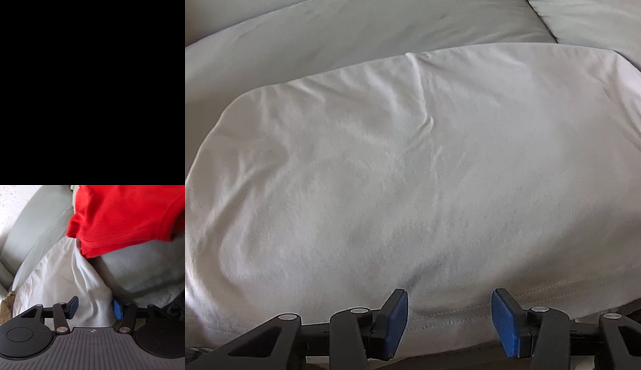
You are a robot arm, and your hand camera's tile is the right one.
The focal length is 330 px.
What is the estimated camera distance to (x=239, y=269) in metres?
0.18

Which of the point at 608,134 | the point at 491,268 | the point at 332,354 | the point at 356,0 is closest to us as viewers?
the point at 332,354

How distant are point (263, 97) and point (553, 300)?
0.29 metres

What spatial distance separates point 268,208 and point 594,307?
210mm

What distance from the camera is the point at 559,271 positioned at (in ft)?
0.54

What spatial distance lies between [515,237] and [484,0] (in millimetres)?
389

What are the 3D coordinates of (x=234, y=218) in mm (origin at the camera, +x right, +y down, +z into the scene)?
(-124, 20, 203)

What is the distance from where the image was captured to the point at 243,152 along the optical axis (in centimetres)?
24.6

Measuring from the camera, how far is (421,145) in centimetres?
22.3

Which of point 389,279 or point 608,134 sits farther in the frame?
point 608,134

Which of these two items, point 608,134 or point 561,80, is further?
point 561,80

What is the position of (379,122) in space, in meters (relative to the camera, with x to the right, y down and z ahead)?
(-0.027, -0.048, 0.249)

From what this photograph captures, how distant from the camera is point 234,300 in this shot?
0.17m

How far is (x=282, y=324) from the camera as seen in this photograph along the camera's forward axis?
0.09m

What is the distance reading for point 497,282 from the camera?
0.536 feet

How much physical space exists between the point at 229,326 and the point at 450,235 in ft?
0.48

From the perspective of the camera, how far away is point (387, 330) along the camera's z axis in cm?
9.5

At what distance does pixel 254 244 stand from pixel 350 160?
0.09 metres

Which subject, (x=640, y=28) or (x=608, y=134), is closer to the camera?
(x=608, y=134)

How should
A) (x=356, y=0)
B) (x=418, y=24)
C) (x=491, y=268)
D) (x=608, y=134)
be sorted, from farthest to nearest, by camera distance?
(x=356, y=0), (x=418, y=24), (x=608, y=134), (x=491, y=268)

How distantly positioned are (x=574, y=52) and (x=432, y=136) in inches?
7.15

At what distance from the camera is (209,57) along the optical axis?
0.45m

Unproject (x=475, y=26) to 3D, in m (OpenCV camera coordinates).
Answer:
(0.069, -0.194, 0.361)
